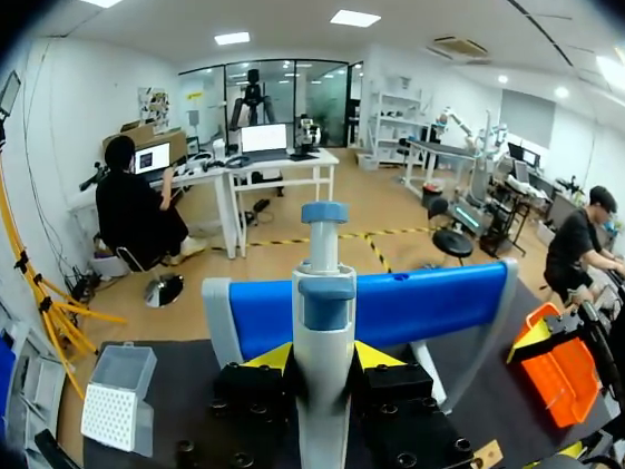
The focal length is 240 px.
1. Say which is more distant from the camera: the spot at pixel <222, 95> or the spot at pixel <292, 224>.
The spot at pixel <222, 95>.
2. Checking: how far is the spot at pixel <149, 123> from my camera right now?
3.04 metres.
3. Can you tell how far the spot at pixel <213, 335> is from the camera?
0.16 metres.
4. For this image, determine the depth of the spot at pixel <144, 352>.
0.32 metres.
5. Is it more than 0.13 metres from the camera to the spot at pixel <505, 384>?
Yes.
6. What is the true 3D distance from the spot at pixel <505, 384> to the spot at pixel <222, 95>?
6.00 metres.
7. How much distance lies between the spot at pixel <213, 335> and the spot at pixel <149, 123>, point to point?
4.47 metres.
